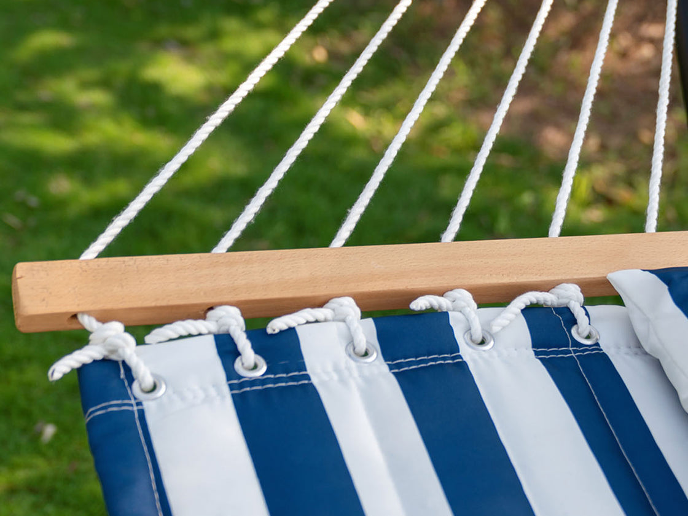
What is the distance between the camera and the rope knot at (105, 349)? 89.4 cm.
